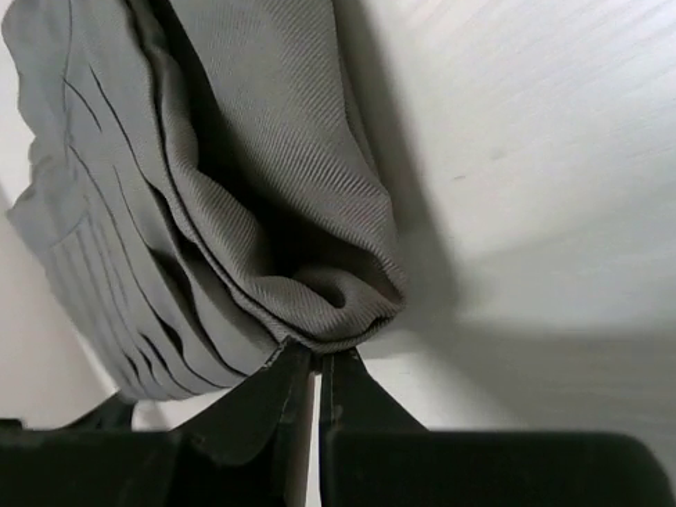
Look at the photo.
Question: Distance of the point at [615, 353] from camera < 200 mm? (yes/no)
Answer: yes

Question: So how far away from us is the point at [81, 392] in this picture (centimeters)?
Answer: approximately 85.9 cm

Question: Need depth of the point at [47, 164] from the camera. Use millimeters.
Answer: approximately 339 mm

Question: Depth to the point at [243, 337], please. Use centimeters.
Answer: approximately 17.8 cm

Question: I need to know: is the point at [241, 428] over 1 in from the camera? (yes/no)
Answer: yes

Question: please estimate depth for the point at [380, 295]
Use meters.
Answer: approximately 0.134 m

